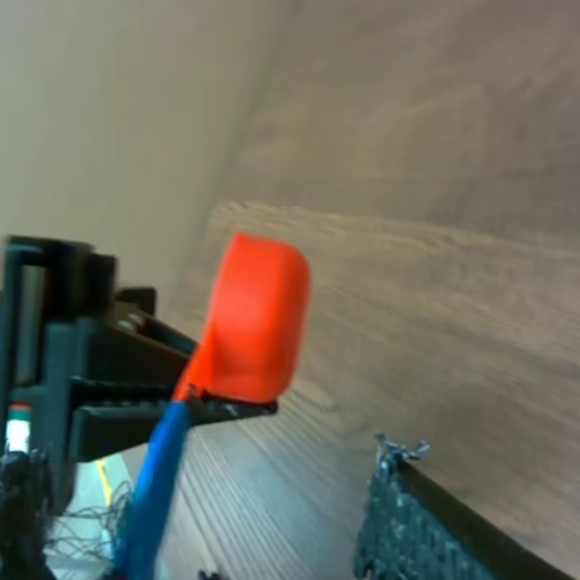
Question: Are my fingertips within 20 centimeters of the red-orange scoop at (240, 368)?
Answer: Yes.

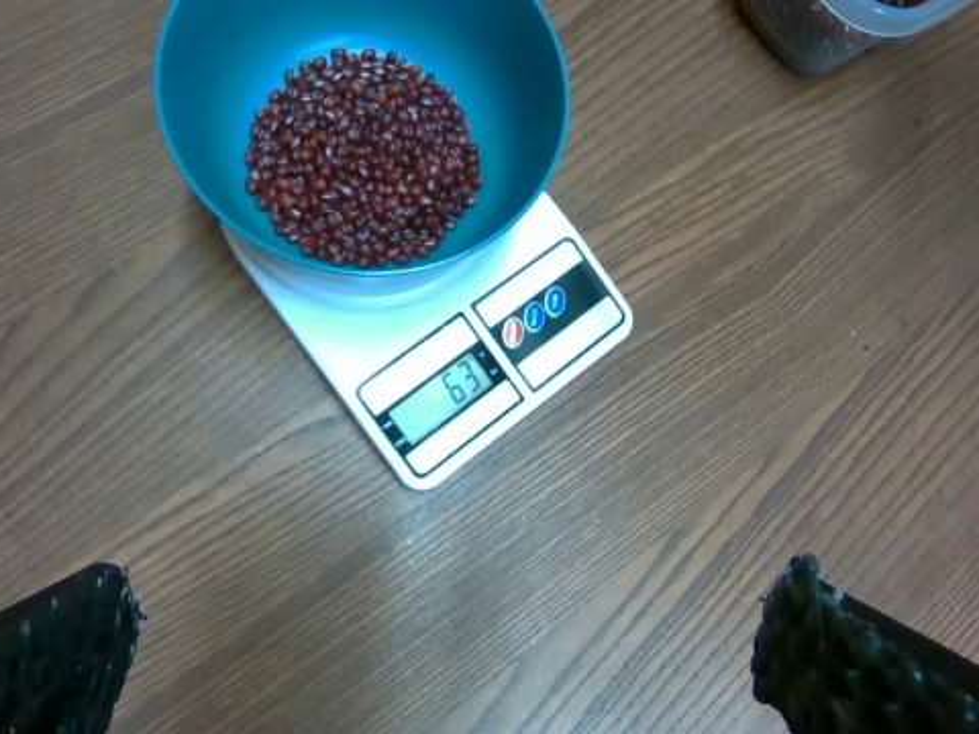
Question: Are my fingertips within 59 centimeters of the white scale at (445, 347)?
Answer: Yes.

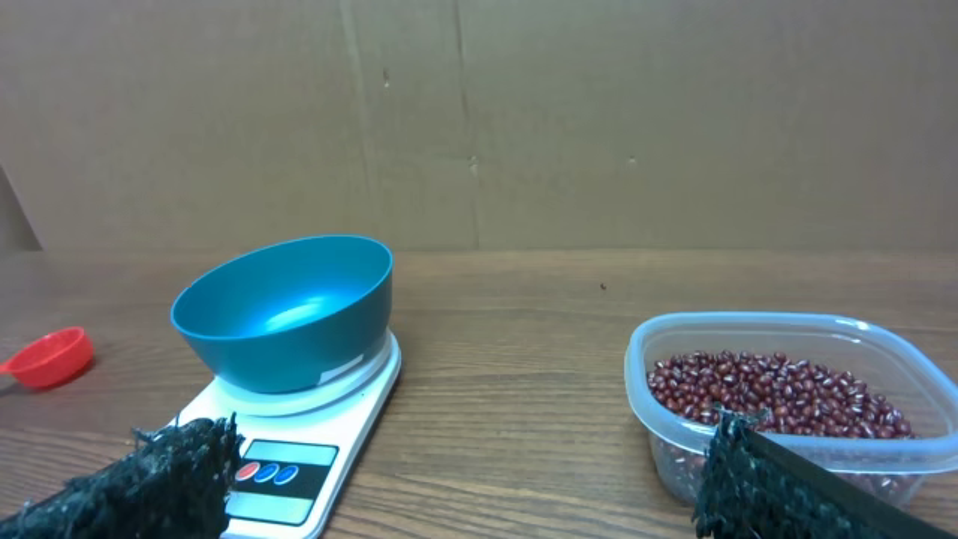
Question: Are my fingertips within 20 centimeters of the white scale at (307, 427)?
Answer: No.

